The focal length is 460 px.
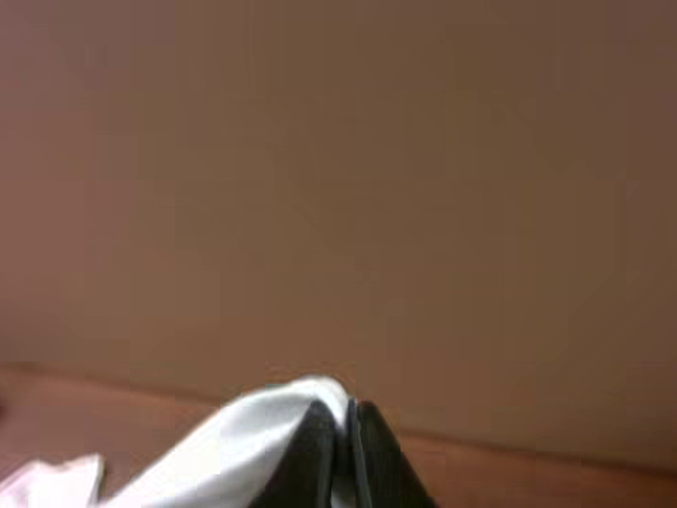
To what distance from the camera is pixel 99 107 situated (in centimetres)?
36.8

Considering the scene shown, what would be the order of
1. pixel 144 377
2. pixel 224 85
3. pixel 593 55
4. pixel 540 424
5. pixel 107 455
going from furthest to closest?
pixel 144 377
pixel 107 455
pixel 540 424
pixel 224 85
pixel 593 55

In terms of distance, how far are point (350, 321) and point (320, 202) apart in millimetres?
126

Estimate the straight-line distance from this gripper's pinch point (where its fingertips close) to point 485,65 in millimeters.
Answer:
256

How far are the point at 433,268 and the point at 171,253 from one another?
248mm

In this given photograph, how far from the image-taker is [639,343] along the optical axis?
1.225 ft

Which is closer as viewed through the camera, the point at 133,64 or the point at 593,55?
the point at 593,55

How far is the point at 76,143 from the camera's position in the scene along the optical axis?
395 mm

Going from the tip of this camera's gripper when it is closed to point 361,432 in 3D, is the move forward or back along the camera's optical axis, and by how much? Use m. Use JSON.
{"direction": "back", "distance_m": 0.020}

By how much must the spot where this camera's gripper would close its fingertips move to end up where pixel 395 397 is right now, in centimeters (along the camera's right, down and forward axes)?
(5.8, 11.6, 38.4)

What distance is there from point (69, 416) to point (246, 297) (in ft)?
0.981

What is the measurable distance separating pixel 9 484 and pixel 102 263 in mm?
253

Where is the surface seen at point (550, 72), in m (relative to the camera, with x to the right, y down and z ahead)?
(0.130, -0.111, 0.274)

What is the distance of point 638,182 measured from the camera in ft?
0.979

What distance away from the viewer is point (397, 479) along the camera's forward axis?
0.061 metres

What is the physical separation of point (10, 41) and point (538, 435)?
58.2 cm

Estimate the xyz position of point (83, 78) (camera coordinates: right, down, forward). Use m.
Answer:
(-0.196, -0.135, 0.355)

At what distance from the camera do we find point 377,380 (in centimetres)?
47.2

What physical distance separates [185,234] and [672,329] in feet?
1.386

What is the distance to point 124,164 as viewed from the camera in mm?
395

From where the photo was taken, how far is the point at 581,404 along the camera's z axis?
1.393ft

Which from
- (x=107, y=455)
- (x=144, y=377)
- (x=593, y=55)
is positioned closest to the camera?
(x=593, y=55)

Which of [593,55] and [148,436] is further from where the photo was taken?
[148,436]

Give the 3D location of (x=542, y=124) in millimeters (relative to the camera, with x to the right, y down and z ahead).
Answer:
(132, -84, 292)

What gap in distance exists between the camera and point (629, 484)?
1.473 ft

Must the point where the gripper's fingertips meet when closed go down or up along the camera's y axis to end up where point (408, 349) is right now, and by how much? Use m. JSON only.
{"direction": "down", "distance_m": 0.057}
